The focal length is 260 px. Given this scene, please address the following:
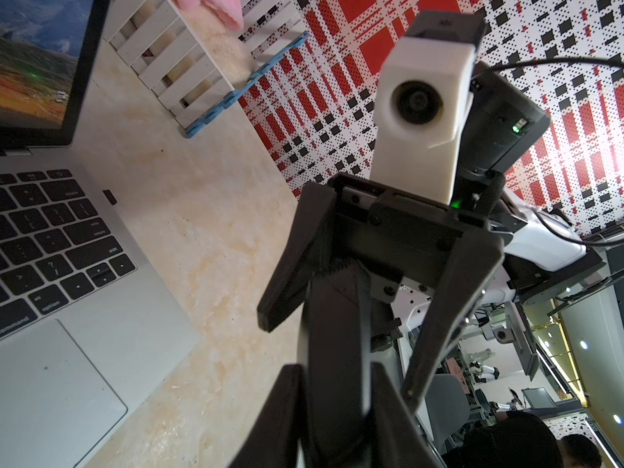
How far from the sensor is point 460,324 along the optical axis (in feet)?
0.378

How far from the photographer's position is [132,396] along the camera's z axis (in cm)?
21.9

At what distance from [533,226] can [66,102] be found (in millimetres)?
452

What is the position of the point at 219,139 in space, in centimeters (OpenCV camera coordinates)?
(-16.7, -16.2, 49.1)

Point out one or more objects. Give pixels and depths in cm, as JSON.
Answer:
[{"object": "laptop", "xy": [145, 291], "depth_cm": 26.1}, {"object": "wireless mouse receiver", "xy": [110, 197], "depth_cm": 27.1}]

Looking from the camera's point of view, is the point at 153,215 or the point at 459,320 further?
the point at 153,215

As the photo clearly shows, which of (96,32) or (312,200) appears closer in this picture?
(312,200)

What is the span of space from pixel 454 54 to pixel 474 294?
0.301ft

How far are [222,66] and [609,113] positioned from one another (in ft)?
2.652

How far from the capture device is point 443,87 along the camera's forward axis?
0.322ft

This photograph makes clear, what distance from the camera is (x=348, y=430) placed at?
6.3 cm

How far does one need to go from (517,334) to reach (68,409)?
0.961 m

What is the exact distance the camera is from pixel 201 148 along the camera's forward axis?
1.425 ft

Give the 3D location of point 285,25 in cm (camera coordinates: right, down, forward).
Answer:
(-5.2, -40.0, 54.1)

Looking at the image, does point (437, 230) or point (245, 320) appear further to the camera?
point (245, 320)

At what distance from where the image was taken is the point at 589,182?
1.949 feet

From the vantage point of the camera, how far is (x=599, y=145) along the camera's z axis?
0.561m

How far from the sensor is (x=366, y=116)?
0.640m
